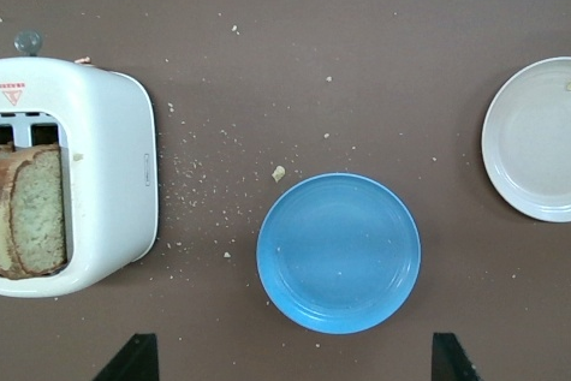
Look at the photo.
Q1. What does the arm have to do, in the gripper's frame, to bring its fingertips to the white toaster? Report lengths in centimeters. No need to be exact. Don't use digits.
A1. Twenty-six centimetres left, ten centimetres up, twenty-six centimetres forward.

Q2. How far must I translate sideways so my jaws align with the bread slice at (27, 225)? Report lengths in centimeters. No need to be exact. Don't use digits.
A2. Twenty-three centimetres left.

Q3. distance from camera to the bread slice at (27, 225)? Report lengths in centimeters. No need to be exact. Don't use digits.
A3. Thirty-seven centimetres.

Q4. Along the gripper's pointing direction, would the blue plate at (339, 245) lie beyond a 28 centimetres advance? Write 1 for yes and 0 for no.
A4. 1

